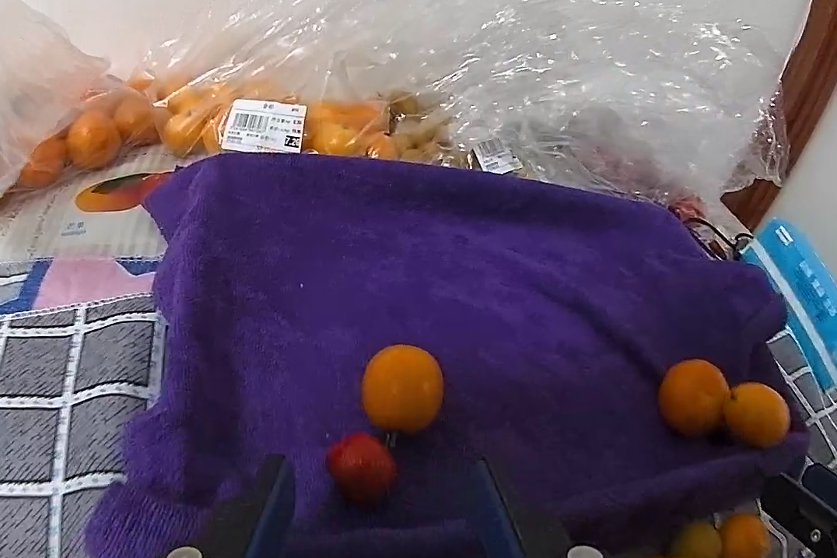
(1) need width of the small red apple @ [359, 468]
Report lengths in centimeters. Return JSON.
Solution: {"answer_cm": 2.1}
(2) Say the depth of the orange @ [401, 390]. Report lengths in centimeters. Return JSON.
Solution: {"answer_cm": 17.1}
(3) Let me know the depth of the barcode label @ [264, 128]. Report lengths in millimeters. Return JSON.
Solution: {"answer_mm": 279}
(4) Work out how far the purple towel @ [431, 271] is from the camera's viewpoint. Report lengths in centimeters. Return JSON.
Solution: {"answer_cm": 25.5}
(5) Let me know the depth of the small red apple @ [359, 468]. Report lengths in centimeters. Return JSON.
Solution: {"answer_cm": 15.4}
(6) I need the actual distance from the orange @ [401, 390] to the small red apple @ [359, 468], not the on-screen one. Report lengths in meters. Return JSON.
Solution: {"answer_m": 0.033}
